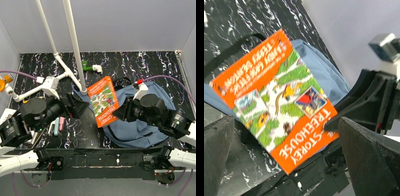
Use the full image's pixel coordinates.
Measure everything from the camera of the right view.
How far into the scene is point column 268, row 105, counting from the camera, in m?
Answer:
0.272 metres
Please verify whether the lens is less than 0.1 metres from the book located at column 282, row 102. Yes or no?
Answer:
No
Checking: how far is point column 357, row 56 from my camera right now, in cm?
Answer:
83.7 centimetres
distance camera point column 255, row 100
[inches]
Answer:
10.5 inches
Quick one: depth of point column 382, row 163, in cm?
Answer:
8.4 centimetres
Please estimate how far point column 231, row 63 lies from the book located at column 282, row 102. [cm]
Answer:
34.8 centimetres
